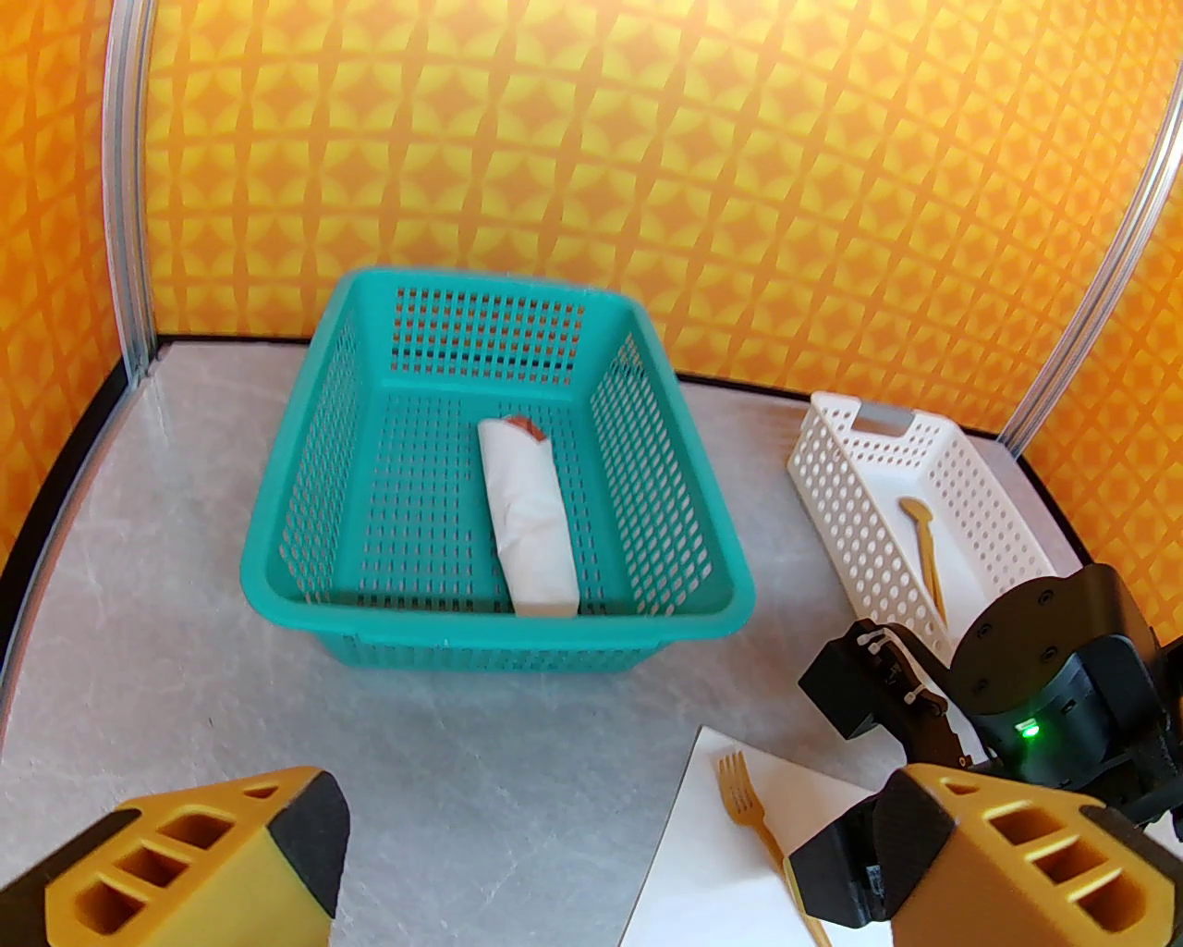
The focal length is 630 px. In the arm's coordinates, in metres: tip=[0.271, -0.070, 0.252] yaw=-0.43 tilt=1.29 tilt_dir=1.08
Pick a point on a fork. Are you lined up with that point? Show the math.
Fork: pixel (737, 791)
Going straight down, the gripper lands at: (464, 919)
Gap right in the image: about 0.159 m
Gap up in the image: about 0.082 m
Image right, in the arm's axes = (cos(yaw), sin(yaw)) = (cos(-0.43), sin(-0.43)) = (0.909, -0.417)
Image up, in the arm's axes = (-sin(yaw), cos(yaw)) = (0.417, 0.909)
Move = gap right * image right + gap up * image up = 0.159 * (0.909, -0.417) + 0.082 * (0.417, 0.909) = (0.179, 0.008) m
Goal = tip + move = (0.271, -0.070) + (0.179, 0.008) = (0.450, -0.062) m
Length of the move = sqrt(0.179^2 + 0.008^2) = 0.179 m
Lined up (within 0.02 m)? 0.179 >= 0.02, so no
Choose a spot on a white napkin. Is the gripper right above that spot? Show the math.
White napkin: pixel (528, 510)
Going straight down, the gripper lands at: (464, 919)
Gap right in the image: about 0.020 m
Gap up in the image: about 0.262 m
Image right, in the arm's axes = (cos(yaw), sin(yaw)) = (cos(-0.43), sin(-0.43)) = (0.909, -0.417)
Image up, in the arm's axes = (-sin(yaw), cos(yaw)) = (0.417, 0.909)
Move = gap right * image right + gap up * image up = 0.020 * (0.909, -0.417) + 0.262 * (0.417, 0.909) = (0.127, 0.230) m
Goal = tip + move = (0.271, -0.070) + (0.127, 0.230) = (0.398, 0.160) m
Length of the move = sqrt(0.127^2 + 0.230^2) = 0.263 m
Lined up (within 0.02 m)? 0.263 >= 0.02, so no
